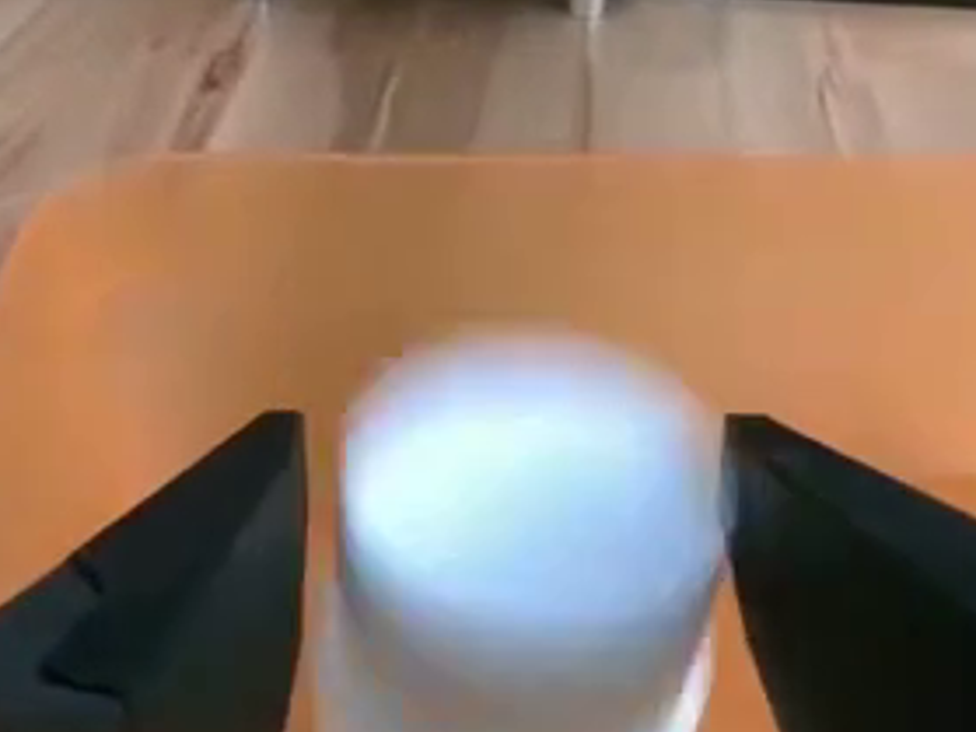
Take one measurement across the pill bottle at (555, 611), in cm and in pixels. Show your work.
True size ≈ 3.5 cm
Edge pixels: (323, 611), (708, 611)
Apparent size = 708 − 323 = 385 px
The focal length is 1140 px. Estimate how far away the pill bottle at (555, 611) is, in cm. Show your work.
Distance from the camera = focal length × true size ÷ apparent size = 1140 × 3.5 ÷ 385 = 10.4 cm
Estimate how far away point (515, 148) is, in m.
0.296
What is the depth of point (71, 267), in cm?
16.5
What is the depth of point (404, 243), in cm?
18.3
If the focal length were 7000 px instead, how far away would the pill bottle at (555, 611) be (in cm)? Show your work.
Distance from the camera = focal length × true size ÷ apparent size = 7000 × 3.5 ÷ 385 = 63.6 cm
